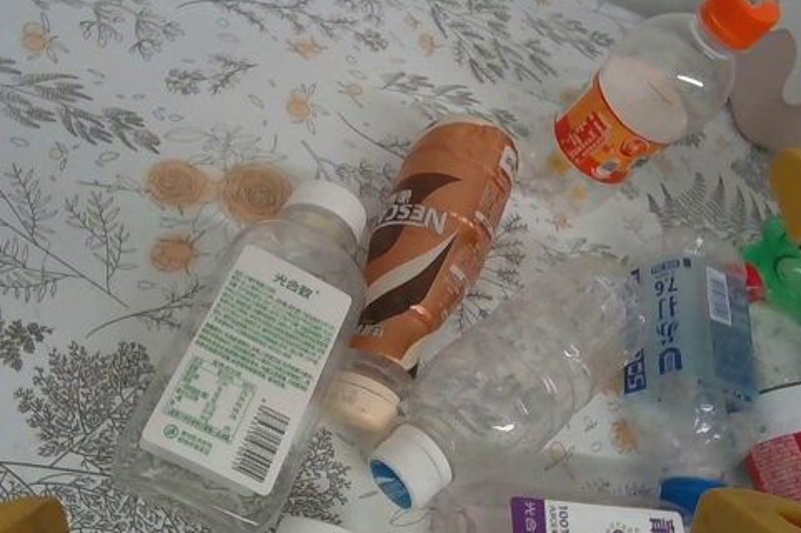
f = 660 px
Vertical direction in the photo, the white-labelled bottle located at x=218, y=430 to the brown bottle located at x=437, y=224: up.
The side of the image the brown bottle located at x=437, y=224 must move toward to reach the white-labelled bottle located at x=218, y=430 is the left.
